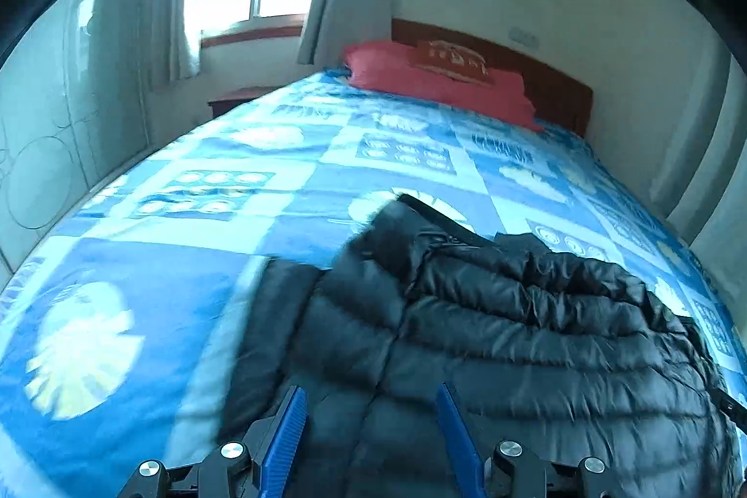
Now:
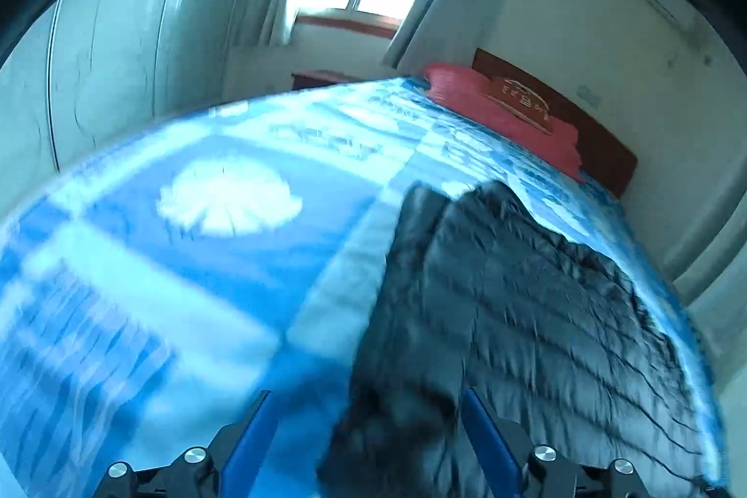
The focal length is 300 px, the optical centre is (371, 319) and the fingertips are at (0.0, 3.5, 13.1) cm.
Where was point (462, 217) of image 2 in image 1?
[335, 313]
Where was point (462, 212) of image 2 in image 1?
[334, 304]
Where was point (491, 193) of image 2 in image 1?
[389, 235]
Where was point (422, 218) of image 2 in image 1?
[275, 326]
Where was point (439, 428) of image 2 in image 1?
out of view
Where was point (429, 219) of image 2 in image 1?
[286, 325]
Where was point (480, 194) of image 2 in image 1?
[370, 247]
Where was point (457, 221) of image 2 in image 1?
[327, 321]
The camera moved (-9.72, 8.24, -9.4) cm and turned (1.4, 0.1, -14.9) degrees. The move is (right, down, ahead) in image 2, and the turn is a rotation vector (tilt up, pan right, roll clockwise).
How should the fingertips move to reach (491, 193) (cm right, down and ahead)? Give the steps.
Match in image 1: (389, 235)
Lens distortion: too large to triangulate
Estimated depth ≈ 26.9 cm
Right of the camera ≈ 12.3 cm
Down from the camera ≈ -12.8 cm
From the fingertips = (right, down, depth) - fingertips = (12.3, -12.8, 26.9) - (0.0, 3.5, 13.1) = (12.3, -16.3, 13.8) cm
Between the fingers? no
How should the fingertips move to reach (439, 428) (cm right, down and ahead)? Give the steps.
Match in image 1: out of view, so can't triangulate
Estimated depth ≈ 13.1 cm
Right of the camera ≈ 3.2 cm
Down from the camera ≈ 5.1 cm
From the fingertips = (right, down, depth) - fingertips = (3.2, 5.1, 13.1) - (0.0, 3.5, 13.1) = (3.2, 1.6, 0.0) cm
Between the fingers? maybe
